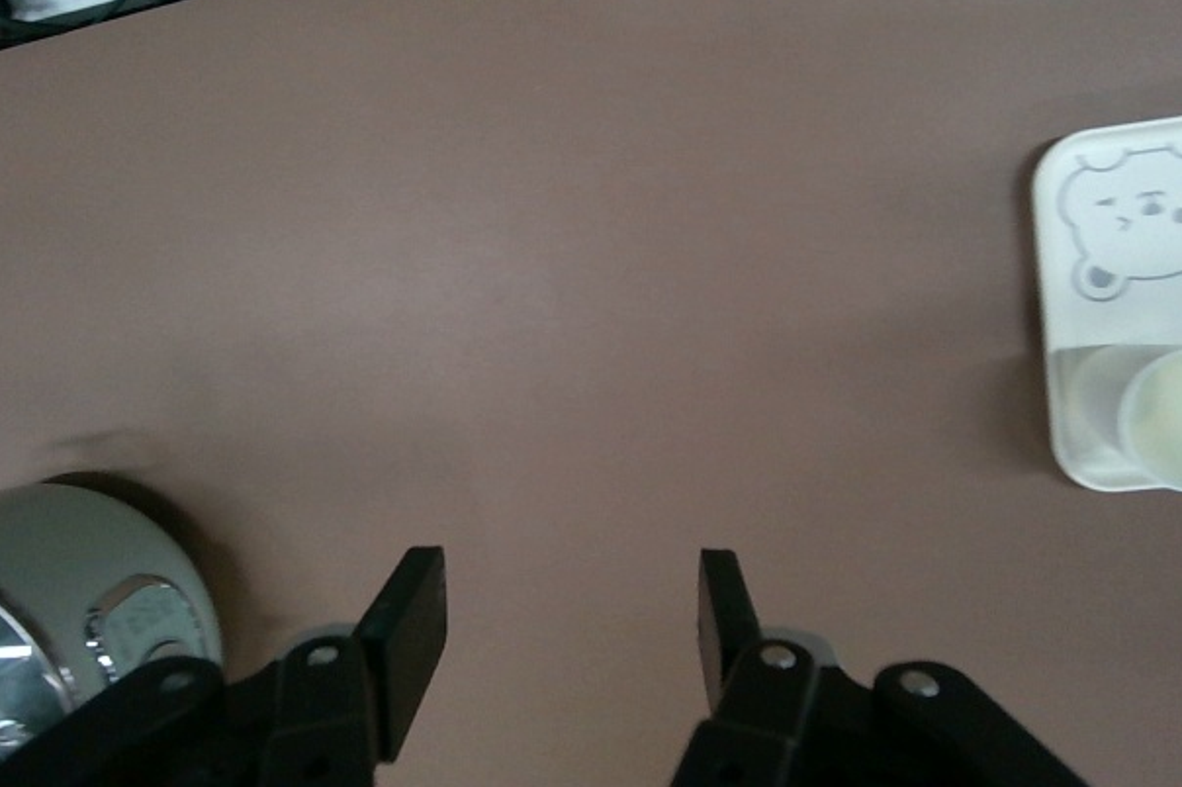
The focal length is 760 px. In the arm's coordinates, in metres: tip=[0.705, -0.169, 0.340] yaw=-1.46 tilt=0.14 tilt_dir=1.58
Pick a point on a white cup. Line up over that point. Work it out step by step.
White cup: pixel (1161, 404)
Going straight down, the gripper lands at: (673, 379)
Error right in the image ~ 0.263 m
Error up in the image ~ -0.002 m
Image right, in the arm's axes = (cos(yaw), sin(yaw)) = (cos(-1.46), sin(-1.46)) = (0.111, -0.994)
Image up, in the arm's axes = (-sin(yaw), cos(yaw)) = (0.994, 0.111)
Move = error right * image right + error up * image up = 0.263 * (0.111, -0.994) + (-0.002) * (0.994, 0.111) = (0.027, -0.262) m
Goal = tip + move = (0.705, -0.169) + (0.027, -0.262) = (0.732, -0.431) m
Distance to move = sqrt(0.027**2 + (-0.262)**2) = 0.263 m
Lined up before moving (within 0.02 m)? 0.263 >= 0.02, so no
